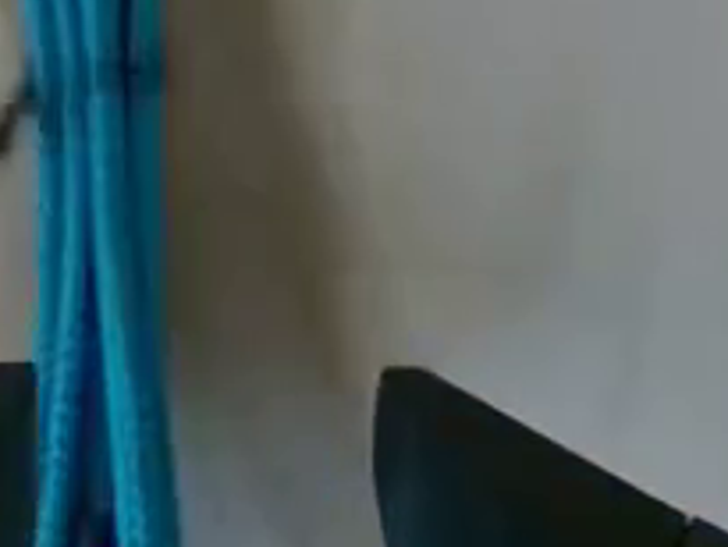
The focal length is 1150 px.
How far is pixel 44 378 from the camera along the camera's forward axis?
137 millimetres

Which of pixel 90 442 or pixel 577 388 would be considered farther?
pixel 577 388

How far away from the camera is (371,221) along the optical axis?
0.154m

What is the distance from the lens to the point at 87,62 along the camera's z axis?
5.00 inches

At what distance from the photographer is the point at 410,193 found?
15.4cm

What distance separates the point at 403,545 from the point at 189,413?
64 millimetres

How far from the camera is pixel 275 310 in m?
0.153

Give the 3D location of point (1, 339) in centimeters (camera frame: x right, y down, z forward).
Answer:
(-4.7, 0.9, 14.5)

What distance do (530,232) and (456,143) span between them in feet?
0.051

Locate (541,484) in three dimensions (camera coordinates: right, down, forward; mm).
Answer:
(12, 15, 87)

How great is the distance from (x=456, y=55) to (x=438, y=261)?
0.027 meters

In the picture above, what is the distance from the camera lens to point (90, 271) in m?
0.133

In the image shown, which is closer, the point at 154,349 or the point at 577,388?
the point at 154,349

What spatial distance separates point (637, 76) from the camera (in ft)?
0.517

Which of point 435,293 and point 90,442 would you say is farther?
point 435,293

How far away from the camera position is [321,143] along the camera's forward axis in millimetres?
150

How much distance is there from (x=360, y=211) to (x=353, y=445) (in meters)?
0.032
